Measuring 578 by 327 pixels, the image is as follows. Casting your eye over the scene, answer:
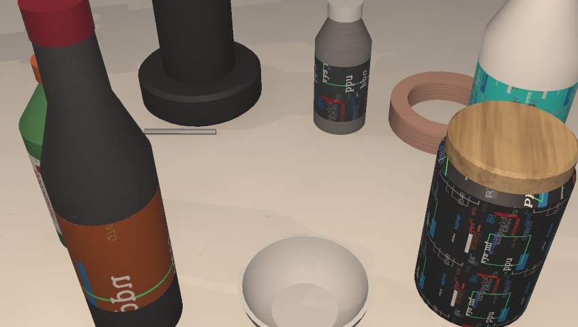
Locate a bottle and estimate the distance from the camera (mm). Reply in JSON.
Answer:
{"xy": [341, 69], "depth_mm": 527}

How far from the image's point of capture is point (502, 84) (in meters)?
0.402

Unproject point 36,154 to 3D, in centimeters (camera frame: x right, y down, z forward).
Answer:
(-16.8, -0.6, 40.2)

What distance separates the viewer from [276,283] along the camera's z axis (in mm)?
428

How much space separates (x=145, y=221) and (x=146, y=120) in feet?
0.894

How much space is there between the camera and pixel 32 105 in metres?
0.398

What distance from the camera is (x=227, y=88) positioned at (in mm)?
572

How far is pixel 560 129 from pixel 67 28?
269 millimetres

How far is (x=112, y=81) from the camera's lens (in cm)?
65.0

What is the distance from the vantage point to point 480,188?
33.4 cm

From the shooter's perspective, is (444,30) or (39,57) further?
(444,30)

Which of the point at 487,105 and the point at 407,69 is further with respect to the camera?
the point at 407,69

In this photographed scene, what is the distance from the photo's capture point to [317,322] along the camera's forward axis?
40.7cm

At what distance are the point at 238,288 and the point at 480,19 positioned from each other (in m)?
0.520

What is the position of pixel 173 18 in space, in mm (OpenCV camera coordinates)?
(-103, -130, 539)

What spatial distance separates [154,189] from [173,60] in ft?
0.844

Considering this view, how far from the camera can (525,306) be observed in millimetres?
405

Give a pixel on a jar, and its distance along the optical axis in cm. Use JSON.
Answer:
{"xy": [493, 211], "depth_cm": 33.3}

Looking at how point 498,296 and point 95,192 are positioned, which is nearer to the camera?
point 95,192
